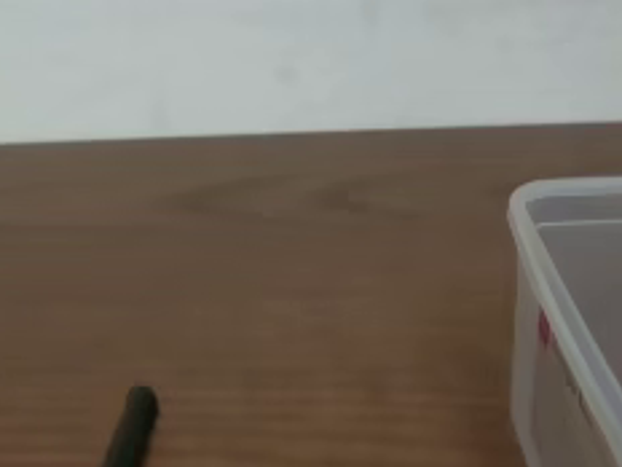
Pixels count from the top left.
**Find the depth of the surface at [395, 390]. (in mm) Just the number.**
382

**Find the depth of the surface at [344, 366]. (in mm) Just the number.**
396

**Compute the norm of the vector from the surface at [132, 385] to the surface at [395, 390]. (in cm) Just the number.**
11.7

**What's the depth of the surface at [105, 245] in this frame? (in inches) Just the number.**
19.3

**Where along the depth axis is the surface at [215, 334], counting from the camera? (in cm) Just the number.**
41.7

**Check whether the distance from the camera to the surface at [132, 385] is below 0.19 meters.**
nope

